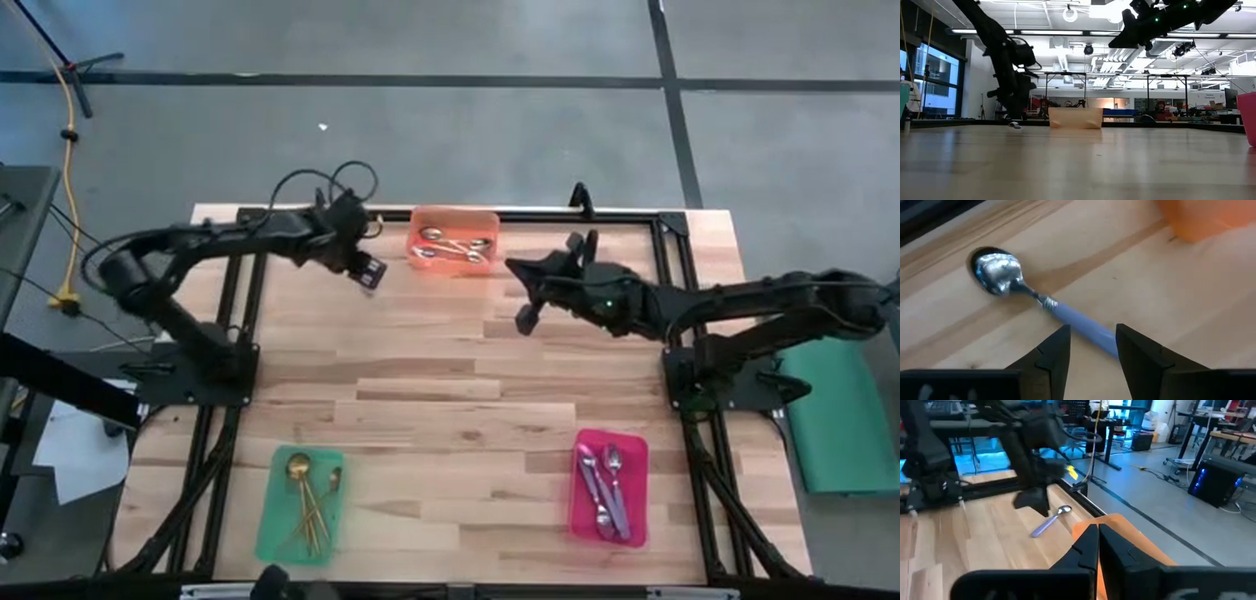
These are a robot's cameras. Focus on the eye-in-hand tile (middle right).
Q1. Euclidean distance, fingertips → the spoon at <997, 268>?
1) 1.7 inches 2) 3.5 inches 3) 2.4 inches
A1. 2)

Q2. Fingertips: closer than 3 inches to the purple handle at <1078, 322>?
1) Yes 2) No
A2. 1)

